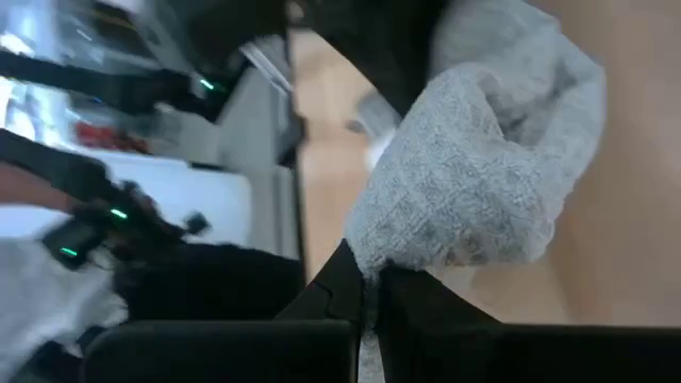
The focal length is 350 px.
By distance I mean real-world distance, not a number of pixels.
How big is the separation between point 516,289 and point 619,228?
4.6cm

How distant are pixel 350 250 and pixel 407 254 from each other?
0.058ft

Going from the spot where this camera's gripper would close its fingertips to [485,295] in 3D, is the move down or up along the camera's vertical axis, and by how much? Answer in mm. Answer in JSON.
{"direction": "down", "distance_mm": 29}

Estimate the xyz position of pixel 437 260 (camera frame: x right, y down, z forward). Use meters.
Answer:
(0.025, 0.016, 0.085)

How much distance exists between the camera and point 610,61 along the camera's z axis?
126mm

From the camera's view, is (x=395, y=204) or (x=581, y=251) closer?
(x=395, y=204)

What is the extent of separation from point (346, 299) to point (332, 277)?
0.011m

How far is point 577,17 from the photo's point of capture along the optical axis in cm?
13.6

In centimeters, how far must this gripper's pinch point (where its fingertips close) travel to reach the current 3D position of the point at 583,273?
8.4

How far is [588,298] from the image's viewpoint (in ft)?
0.410

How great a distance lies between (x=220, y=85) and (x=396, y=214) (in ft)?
1.736

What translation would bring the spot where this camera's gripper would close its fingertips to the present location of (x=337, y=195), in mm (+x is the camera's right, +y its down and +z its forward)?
(-11, -17, 159)

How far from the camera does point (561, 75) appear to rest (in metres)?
0.111

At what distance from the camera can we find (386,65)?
0.511 feet

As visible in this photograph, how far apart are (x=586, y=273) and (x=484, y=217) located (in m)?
0.077

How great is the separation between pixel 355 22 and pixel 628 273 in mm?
134

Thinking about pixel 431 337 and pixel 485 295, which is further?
pixel 485 295

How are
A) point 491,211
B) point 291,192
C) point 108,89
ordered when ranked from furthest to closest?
point 108,89 → point 291,192 → point 491,211

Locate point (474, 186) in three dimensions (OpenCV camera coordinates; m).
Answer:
(0.032, -0.002, 0.081)

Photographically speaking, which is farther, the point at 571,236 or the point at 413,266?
the point at 571,236

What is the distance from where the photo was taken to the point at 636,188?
0.382 feet

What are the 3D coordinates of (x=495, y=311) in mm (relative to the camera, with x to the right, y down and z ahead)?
(71, 53, 154)

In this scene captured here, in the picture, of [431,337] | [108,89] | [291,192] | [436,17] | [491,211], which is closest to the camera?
[431,337]

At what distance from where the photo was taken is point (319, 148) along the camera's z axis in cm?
29.6

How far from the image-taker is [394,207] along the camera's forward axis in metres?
0.087

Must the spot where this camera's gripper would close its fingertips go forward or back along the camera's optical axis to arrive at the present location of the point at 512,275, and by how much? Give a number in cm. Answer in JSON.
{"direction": "forward", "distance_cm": 4.1}

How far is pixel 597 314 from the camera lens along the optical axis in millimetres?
123
